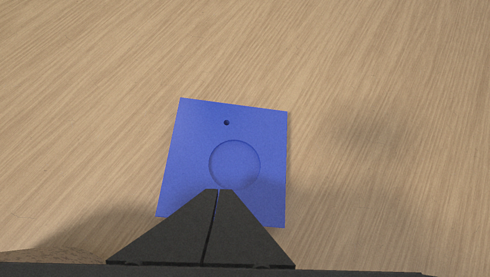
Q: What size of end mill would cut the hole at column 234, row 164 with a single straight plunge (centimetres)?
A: 3.8 cm.
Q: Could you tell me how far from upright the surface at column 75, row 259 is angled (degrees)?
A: 1 deg.
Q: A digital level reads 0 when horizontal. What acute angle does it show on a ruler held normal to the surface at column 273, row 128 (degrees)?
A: 90 deg.
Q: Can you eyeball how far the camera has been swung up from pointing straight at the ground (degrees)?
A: 21 deg.
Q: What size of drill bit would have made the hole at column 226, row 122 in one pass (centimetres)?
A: 0.5 cm.
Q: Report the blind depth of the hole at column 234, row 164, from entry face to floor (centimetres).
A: 0.4 cm.
